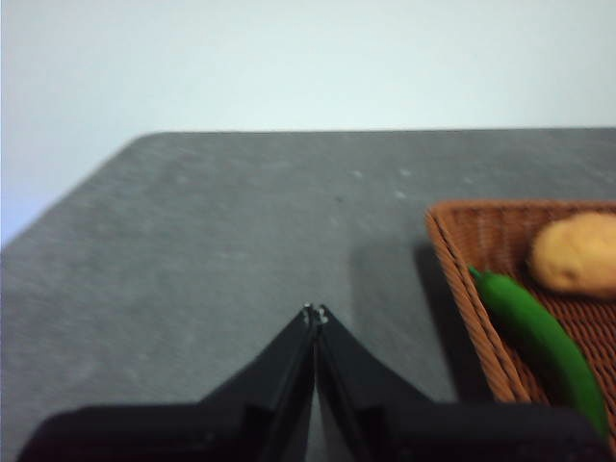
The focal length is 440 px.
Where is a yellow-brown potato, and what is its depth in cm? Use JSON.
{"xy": [576, 254], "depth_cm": 31.3}
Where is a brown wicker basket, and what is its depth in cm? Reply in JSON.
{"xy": [463, 278], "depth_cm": 28.1}
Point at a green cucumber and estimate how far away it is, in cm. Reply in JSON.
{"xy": [540, 337], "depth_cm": 26.8}
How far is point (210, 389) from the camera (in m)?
0.28
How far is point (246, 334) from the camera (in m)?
0.32
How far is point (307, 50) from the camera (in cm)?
70.2
